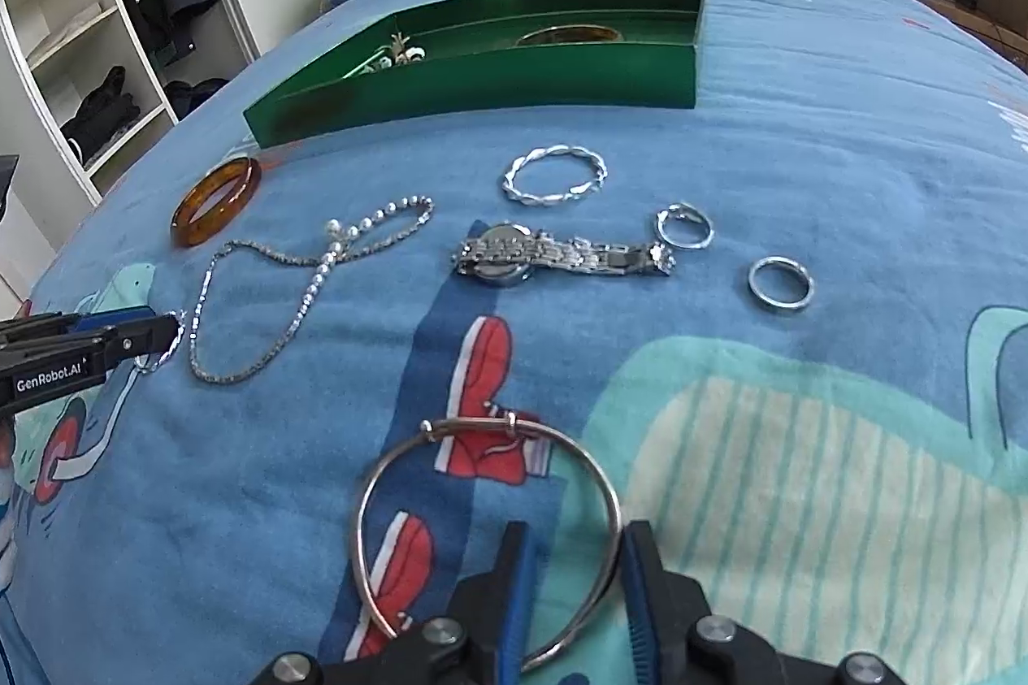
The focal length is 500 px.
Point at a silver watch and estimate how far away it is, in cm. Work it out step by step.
Pixel: (502, 254)
Edge pixels: (456, 253), (672, 253)
Size in pixels = 672 − 456 = 216 px
Physical size ≈ 7.1 cm
Distance from the camera = focal length × physical size / size in pixels = 500 × 7.1 / 216 = 16.4 cm
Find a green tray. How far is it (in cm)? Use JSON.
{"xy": [474, 67], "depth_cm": 21.1}
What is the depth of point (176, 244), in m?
0.234
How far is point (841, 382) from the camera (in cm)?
12.1
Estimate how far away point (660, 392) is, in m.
0.128
